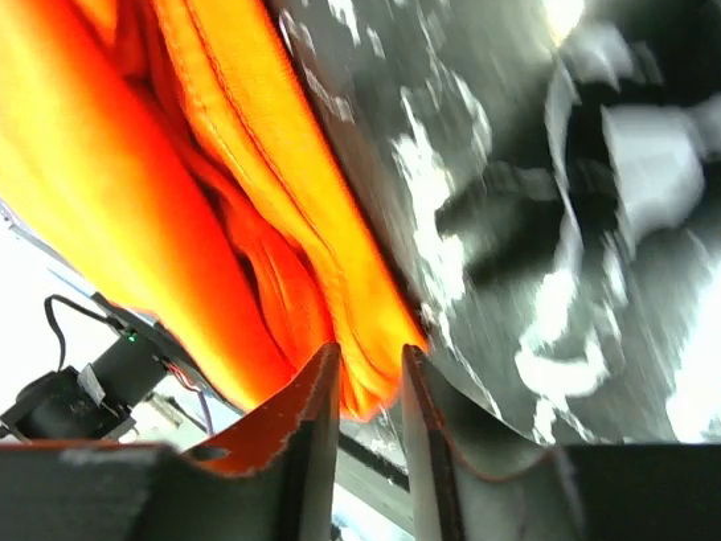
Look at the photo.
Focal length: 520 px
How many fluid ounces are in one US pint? 16 US fluid ounces
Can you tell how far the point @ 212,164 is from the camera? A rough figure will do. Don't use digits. fifteen centimetres
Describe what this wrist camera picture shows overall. A bright orange piece of fabric lies in folds along the edge of a shiny dark surface that reflects a lot of light. Dark gripper fingers reach in from the bottom of the picture. At the lower left, beyond the surface, there is a black device with cables against a bright background.
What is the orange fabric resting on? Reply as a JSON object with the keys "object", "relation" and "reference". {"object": "orange fabric", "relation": "on", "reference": "shiny dark surface"}
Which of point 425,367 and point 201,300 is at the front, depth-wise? point 425,367
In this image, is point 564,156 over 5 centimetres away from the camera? yes
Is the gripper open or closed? The gripper looks slightly open, with a gap between its two fingertips.
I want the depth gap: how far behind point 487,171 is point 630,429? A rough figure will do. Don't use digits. three centimetres
